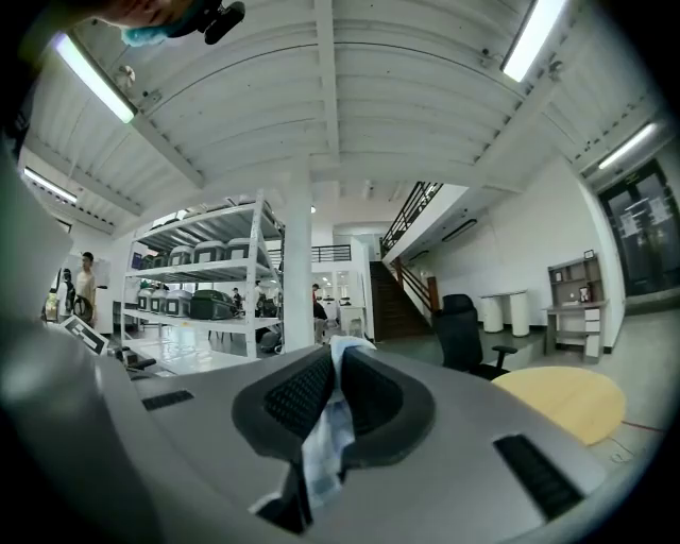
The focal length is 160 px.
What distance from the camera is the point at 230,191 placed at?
68.12 inches

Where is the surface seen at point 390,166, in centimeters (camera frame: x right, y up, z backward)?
(59.4, 122.1, -167.7)

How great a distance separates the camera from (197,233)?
1.274 m

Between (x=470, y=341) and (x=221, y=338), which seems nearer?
(x=470, y=341)

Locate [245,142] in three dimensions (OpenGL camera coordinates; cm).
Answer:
(-105.6, 139.9, -135.0)

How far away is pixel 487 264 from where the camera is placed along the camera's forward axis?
2.763 m

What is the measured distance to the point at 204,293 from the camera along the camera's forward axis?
3.491 ft

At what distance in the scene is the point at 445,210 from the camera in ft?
8.307

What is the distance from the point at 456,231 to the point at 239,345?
17.315ft

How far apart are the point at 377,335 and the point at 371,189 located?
6.342 metres

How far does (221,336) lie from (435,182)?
5.022 metres

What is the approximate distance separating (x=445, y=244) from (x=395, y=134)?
385.8 cm

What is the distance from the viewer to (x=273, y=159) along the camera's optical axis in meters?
1.673

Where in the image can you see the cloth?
(322, 438)

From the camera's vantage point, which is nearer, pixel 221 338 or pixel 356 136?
pixel 356 136

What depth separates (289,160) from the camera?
168.8 cm

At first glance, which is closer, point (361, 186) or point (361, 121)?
point (361, 121)

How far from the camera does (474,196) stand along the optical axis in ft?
7.627
